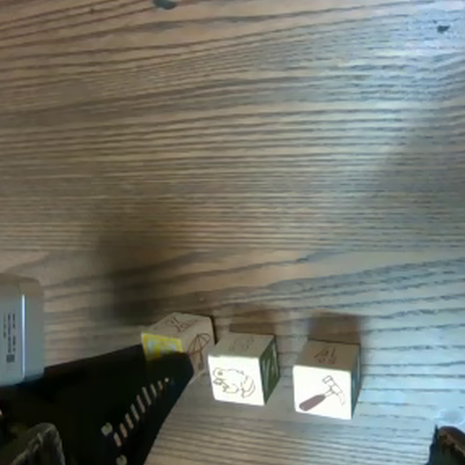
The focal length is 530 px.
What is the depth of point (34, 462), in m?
0.083
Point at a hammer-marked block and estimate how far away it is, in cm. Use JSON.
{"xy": [329, 382], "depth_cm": 27.0}
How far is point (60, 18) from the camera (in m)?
0.288
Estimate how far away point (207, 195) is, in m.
0.293
